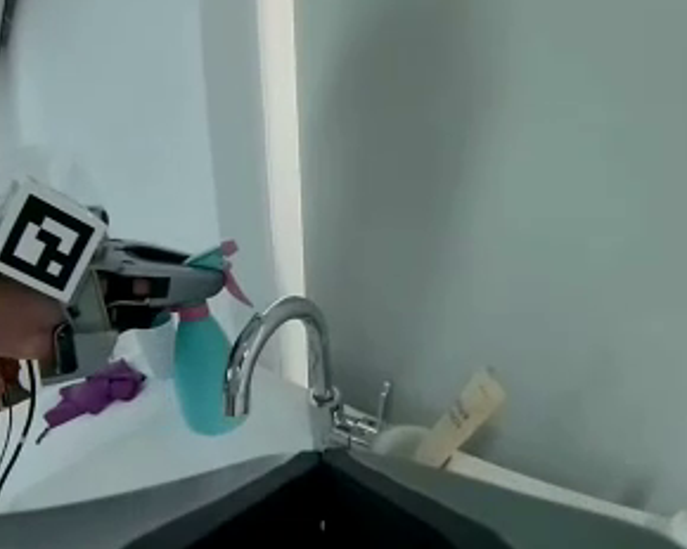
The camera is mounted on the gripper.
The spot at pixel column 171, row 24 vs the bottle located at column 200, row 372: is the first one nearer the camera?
No
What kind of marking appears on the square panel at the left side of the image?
It bears a black-and-white, blocky square pattern resembling a fiducial marker.
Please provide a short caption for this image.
Gripper holding a spray bottle near a faucet
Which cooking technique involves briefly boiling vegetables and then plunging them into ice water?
Blanching
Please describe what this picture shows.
A gripping device holds a teal spray bottle with a pink collar beside a curved chrome faucet, with a purple cloth and a pale, upright container nearby.
